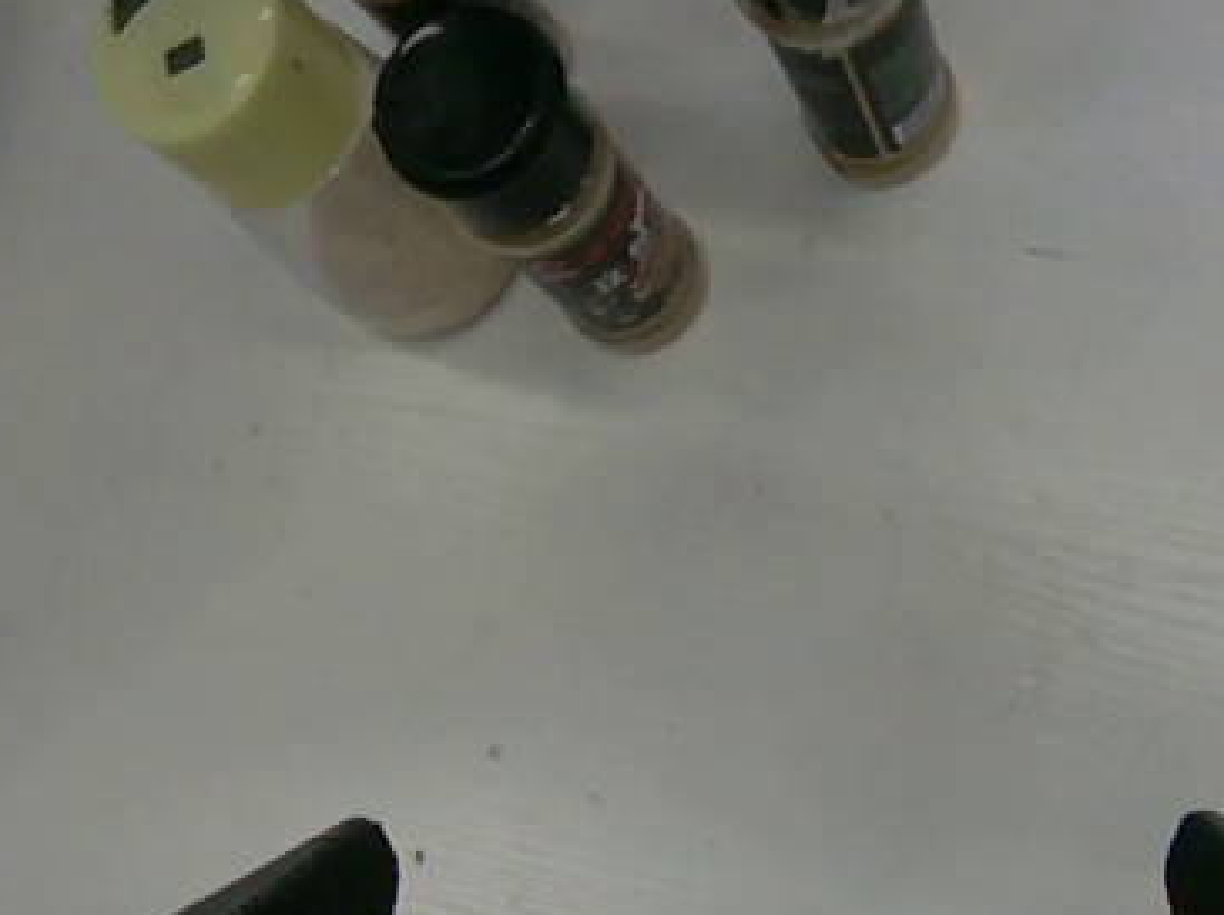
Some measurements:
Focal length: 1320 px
How much is the width of the black-capped jar at pixel column 481, row 118 (millimetres)? Format: JSON Answer: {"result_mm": 34}
Could you estimate how far the black-capped jar at pixel column 481, row 118 is from the camera (millimetres)? Format: JSON Answer: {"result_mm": 254}
what is distance of the cream-yellow bottle at pixel column 219, row 68 to the camera
In millimetres, please. Format: JSON Answer: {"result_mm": 268}
What's the 3D distance the cream-yellow bottle at pixel column 219, row 68 to the black-capped jar at pixel column 481, row 118 (millimetres)? Format: JSON Answer: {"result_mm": 62}
